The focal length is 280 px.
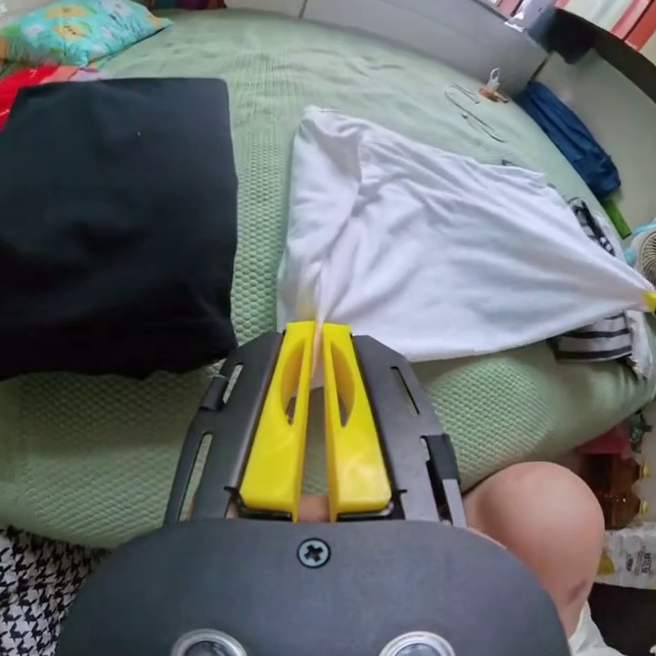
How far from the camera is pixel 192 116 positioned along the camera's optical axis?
0.255 meters

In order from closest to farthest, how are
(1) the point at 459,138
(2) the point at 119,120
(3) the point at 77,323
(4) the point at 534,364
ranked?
1. (3) the point at 77,323
2. (2) the point at 119,120
3. (4) the point at 534,364
4. (1) the point at 459,138

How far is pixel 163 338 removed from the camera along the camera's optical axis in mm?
182

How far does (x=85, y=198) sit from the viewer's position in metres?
0.166

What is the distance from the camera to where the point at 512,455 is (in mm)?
317

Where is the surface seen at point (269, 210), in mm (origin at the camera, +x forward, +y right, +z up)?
(318, -69, 142)

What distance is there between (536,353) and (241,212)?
0.472 metres

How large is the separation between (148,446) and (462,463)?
0.342 meters

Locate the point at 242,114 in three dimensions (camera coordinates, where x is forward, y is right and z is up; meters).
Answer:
(0.388, -0.142, 0.368)

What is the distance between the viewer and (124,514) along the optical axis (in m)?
0.183

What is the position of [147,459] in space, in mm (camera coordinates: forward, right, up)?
(207, -165, -119)

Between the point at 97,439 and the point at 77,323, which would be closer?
the point at 77,323

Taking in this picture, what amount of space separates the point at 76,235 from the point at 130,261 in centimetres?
5.5

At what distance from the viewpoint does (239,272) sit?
0.285 metres

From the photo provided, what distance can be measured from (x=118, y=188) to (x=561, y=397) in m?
0.639

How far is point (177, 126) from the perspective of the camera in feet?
0.782

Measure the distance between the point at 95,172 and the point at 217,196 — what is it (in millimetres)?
125

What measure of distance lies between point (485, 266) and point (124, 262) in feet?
1.417

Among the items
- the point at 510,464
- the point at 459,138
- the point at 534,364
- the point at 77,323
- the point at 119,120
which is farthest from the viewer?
the point at 459,138

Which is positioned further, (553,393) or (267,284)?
(553,393)

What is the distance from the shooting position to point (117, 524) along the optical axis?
177 mm

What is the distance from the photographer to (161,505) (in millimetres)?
197

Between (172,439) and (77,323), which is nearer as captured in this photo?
(77,323)
